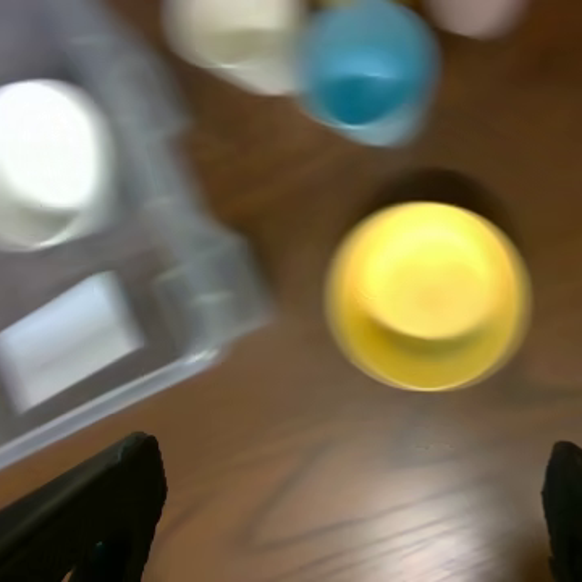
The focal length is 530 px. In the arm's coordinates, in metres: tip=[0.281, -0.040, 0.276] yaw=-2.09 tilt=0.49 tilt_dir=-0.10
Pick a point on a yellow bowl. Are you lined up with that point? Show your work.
Yellow bowl: at (427, 295)
Where the gripper would land: (432, 344)
Gap right in the image ≈ -0.004 m
Gap up in the image ≈ 0.035 m
Image right, in the arm's axes = (cos(yaw), sin(yaw)) = (cos(-2.09), sin(-2.09)) = (-0.496, -0.868)
Image up, in the arm's axes = (-sin(yaw), cos(yaw)) = (0.868, -0.496)
Move = gap right × image right + gap up × image up = -0.004 × (-0.496, -0.868) + 0.035 × (0.868, -0.496) = (0.032, -0.014) m
Target = tip + move = (0.281, -0.040) + (0.032, -0.014) = (0.313, -0.054) m
Distance to move = √(0.032² + (-0.014)²) = 0.035 m
Lined up (within 0.02 m)? 0.035 ≥ 0.02, so no
